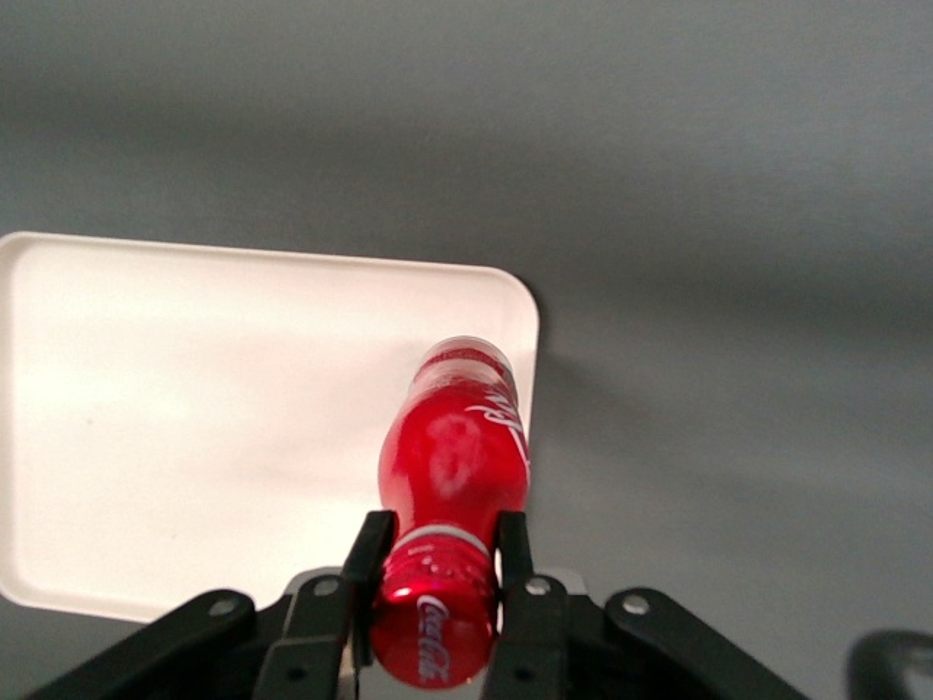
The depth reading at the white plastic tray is 384 mm.
